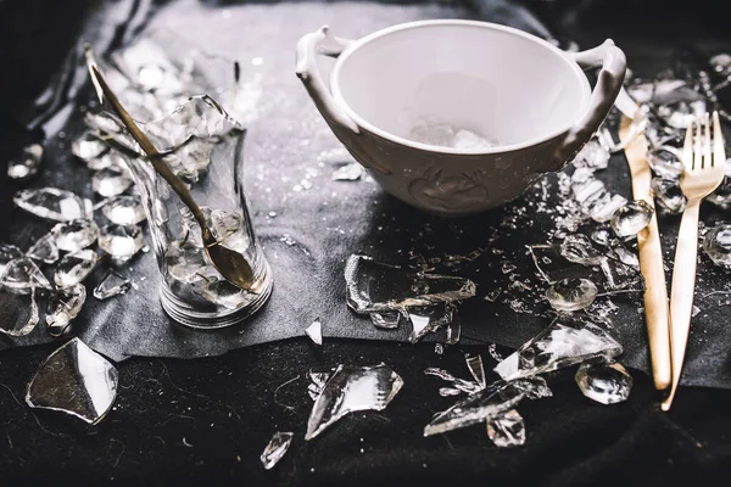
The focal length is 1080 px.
Question: Which sits further from the lens, the golden spoon at <211, 245> or the white interior of bowl at <461, 82>?
Answer: The white interior of bowl is further.

Question: How far do you reckon the golden fork at <686, 248> is from the fork handle at <684, 292>? (in metres)
Answer: The distance is about 0.028 metres.

Question: What's the distance to the golden knife at <648, 252> from the camera position? (in metres)
Answer: It's 0.446 metres away.

Question: Please give distance of the shattered glass piece on fabric at <399, 286> from the spot at pixel <572, 290>. (in metres)
Answer: Roughly 0.069 metres in a straight line.

Question: How far off is the golden knife at <648, 252> from the white interior of bowl at <461, 82>? (in metres)
Answer: Close to 0.114 metres.

